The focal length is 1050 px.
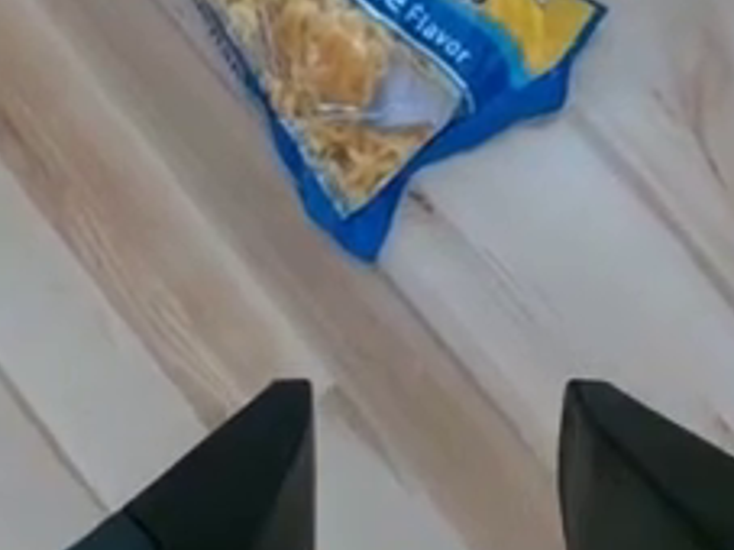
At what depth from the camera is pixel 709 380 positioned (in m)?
0.33

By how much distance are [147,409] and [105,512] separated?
3.8 centimetres

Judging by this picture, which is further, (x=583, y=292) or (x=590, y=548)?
(x=583, y=292)

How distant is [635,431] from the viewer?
9.2 centimetres

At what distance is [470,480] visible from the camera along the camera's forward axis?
0.34m

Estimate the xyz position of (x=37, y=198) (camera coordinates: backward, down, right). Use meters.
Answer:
(-0.358, -0.026, -0.114)

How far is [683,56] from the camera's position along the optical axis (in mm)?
336

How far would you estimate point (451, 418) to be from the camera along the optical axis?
1.121 feet

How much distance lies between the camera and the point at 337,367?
346 mm

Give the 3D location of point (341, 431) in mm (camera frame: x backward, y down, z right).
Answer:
(-345, 51, -9)

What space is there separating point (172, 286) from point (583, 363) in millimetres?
138

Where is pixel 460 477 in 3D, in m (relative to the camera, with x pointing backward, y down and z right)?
(-0.341, 0.065, 0.030)

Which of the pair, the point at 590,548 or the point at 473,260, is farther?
the point at 473,260

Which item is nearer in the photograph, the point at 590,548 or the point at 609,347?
the point at 590,548

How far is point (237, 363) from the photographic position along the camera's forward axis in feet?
1.15

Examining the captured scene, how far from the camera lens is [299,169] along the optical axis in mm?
328

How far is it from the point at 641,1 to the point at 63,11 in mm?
196

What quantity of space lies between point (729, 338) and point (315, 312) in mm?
132

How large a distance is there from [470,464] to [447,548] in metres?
0.03

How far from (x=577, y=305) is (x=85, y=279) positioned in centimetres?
16.5

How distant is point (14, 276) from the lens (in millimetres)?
358
